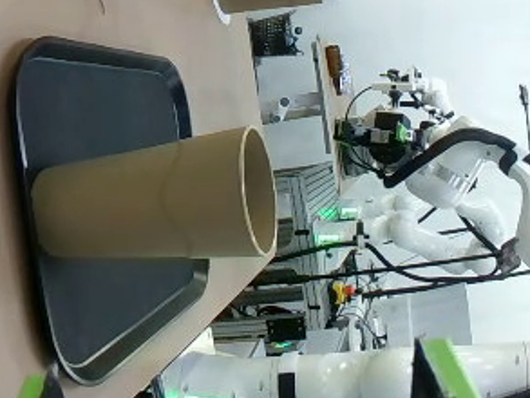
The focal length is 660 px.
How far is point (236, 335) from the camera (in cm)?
251.7
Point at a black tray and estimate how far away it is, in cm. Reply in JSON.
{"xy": [84, 100], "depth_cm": 53.4}
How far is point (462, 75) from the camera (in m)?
3.490
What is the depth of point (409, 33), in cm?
351.8
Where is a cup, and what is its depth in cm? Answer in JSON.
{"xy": [196, 196], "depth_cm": 38.3}
